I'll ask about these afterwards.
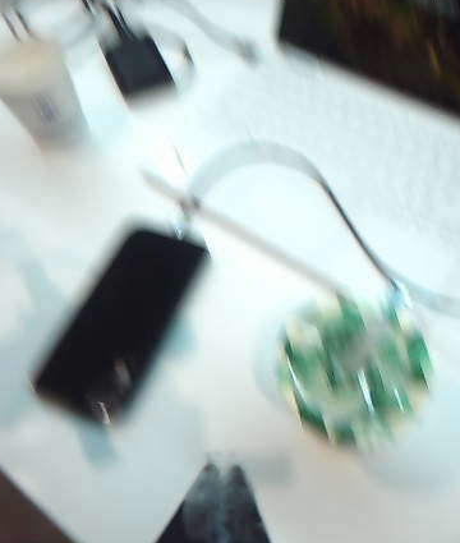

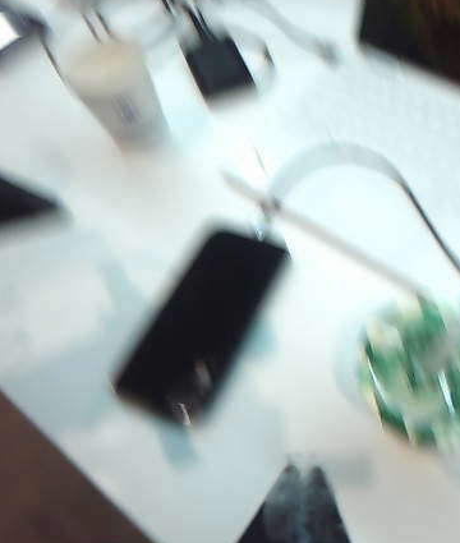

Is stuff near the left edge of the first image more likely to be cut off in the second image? No.
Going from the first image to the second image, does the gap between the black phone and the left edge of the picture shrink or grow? Grow.
